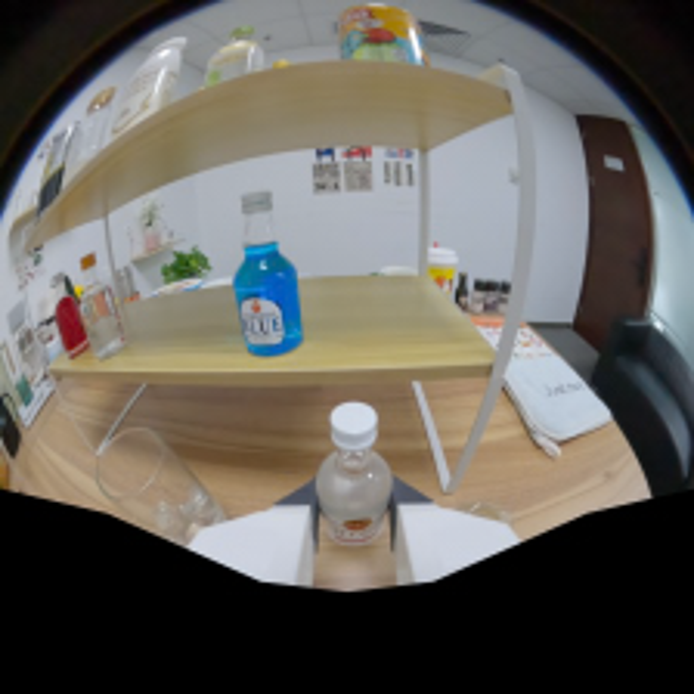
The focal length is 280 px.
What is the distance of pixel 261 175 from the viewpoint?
1565mm

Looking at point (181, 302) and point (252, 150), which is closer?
point (252, 150)

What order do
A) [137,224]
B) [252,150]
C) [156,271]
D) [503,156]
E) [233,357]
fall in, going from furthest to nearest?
[503,156] → [156,271] → [137,224] → [252,150] → [233,357]

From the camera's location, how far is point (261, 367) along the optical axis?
15.6 cm

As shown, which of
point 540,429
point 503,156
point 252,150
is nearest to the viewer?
point 252,150

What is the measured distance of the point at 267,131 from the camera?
15.4 cm

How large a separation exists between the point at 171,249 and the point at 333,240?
3.744ft

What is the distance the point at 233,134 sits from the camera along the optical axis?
14.3 centimetres

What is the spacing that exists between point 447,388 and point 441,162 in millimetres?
1872

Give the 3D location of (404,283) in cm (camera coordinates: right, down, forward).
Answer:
(6.3, -7.2, 28.7)

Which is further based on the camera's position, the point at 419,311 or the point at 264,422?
the point at 264,422

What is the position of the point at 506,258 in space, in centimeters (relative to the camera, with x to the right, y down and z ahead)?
(131.2, -74.4, 186.2)

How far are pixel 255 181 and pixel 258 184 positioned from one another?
37mm

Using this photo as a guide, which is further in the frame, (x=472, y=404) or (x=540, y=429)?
(x=472, y=404)

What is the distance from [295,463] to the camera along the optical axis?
275mm

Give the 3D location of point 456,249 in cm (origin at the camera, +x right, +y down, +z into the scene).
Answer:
(83.8, -76.1, 185.1)

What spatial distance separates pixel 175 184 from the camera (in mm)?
1292

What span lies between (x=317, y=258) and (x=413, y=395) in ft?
5.707

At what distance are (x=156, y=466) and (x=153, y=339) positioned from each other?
0.112 meters

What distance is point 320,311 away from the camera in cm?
22.5

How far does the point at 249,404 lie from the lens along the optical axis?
0.360m

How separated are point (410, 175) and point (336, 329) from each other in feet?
6.179

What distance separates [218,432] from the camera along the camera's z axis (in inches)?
12.29
